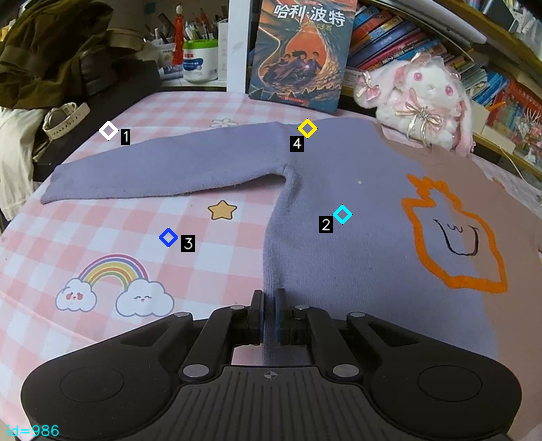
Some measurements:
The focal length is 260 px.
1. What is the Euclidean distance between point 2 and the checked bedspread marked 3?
6.0 in
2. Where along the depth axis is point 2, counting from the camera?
8.8 in
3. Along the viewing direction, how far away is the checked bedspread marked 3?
7.8 in
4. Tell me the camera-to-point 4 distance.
12.9 in
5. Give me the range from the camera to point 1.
13.0 in
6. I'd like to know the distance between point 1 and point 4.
12.2 in
